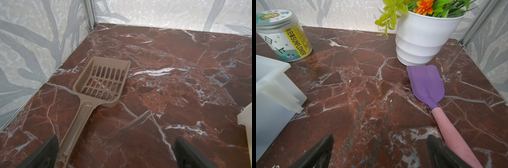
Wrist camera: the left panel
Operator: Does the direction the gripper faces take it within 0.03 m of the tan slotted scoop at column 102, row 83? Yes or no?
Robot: No.
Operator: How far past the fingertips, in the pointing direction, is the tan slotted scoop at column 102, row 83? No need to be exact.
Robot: 15 cm from the fingertips.
